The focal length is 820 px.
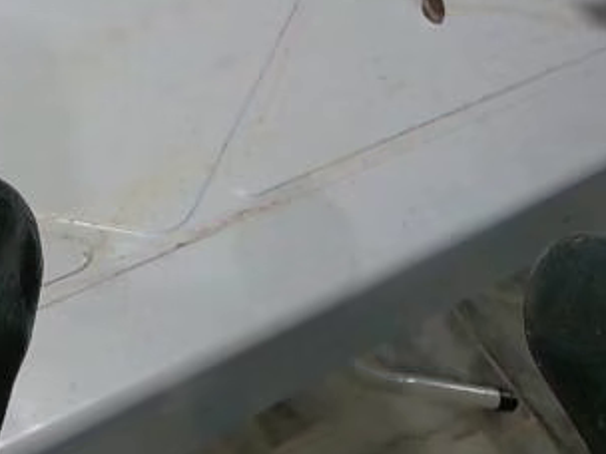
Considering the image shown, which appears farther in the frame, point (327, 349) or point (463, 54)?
point (463, 54)

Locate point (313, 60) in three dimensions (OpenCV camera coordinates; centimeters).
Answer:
(0.2, -4.6, 22.4)

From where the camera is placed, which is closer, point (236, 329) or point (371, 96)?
point (236, 329)

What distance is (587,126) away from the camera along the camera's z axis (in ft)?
0.714

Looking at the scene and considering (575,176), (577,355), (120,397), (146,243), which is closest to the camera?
(577,355)

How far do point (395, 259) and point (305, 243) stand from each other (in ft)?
0.067

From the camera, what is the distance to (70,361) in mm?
158

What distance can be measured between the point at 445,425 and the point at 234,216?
79.6 cm

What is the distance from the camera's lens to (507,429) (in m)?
0.942

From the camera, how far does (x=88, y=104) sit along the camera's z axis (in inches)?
8.05

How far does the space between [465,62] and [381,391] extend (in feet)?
2.455

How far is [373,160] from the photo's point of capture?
20.3cm

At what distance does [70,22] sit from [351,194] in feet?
0.317

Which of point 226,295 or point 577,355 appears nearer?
point 577,355

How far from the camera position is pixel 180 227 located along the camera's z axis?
0.184 meters

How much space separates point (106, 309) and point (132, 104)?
0.206 ft

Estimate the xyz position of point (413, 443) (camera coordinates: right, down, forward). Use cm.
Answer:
(12.0, 24.1, 91.3)

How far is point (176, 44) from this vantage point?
22.2 centimetres

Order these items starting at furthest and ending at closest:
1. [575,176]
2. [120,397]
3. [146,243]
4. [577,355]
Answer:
1. [575,176]
2. [146,243]
3. [120,397]
4. [577,355]

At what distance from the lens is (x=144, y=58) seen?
0.713 ft

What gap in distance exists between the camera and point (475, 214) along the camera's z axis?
0.195 m

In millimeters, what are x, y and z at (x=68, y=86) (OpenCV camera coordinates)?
(-62, -37, 207)
